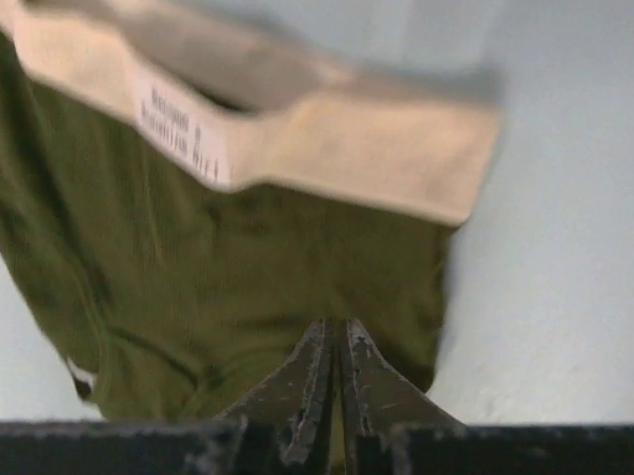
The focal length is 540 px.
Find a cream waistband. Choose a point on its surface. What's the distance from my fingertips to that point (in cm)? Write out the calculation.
Where the fingertips would meet: pixel (336, 328), depth ≈ 14.9 cm
Cream waistband: pixel (350, 137), depth ≈ 19.4 cm
Ahead = object depth − fingertip depth = 19.4 − 14.9 = 4.5 cm
Right of the fingertips ≈ 0.5 cm
Down from the fingertips ≈ -6.4 cm
Straight-line distance = √(ahead² + right² + down²) = √(4.5² + 0.5² + (-6.4)²) = 7.8 cm
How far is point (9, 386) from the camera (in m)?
0.39
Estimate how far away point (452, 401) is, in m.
0.22
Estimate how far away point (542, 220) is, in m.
0.17
